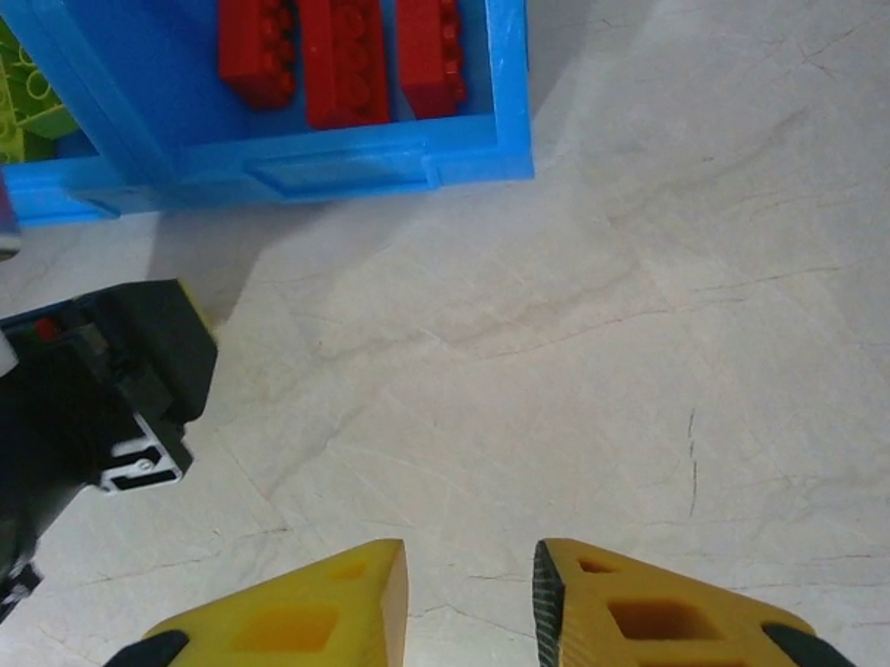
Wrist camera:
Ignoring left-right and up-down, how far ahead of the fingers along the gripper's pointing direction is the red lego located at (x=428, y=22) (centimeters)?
Approx. 21.0 centimeters

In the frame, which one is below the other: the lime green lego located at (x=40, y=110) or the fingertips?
The fingertips

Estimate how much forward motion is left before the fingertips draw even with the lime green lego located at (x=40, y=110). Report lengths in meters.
Approx. 0.223 meters

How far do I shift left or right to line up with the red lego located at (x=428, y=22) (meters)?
0.017 meters to the left

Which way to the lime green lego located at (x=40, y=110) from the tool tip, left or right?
Left

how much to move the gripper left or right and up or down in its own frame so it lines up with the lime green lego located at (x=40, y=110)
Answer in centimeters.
20.1 centimeters to the left and 5.7 centimeters up

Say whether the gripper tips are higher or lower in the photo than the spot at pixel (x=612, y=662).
Higher

